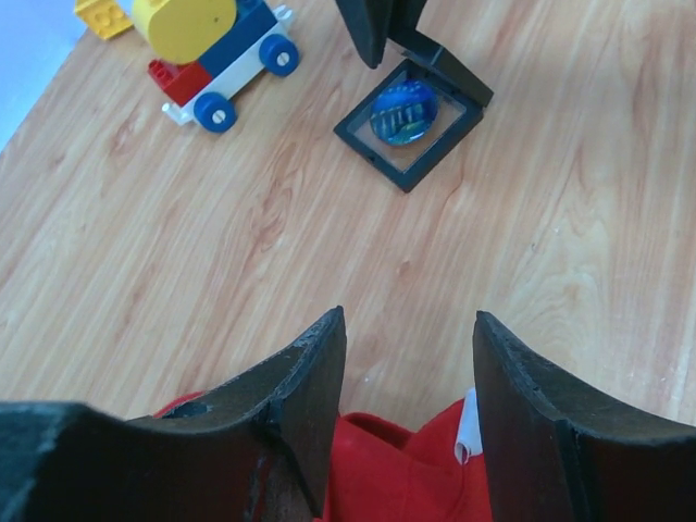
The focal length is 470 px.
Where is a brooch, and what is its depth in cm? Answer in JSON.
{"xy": [405, 111], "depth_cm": 28.1}
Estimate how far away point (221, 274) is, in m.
0.304
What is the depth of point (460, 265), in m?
0.255
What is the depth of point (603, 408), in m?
0.078
